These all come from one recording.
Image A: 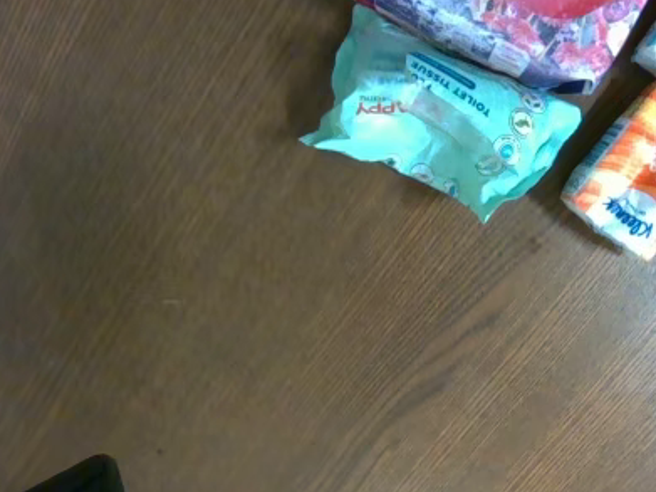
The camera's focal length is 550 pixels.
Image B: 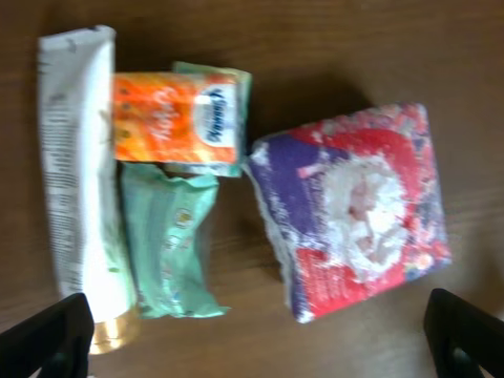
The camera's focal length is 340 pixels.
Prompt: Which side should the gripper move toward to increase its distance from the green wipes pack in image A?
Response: Left.

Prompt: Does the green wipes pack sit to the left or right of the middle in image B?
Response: Left.

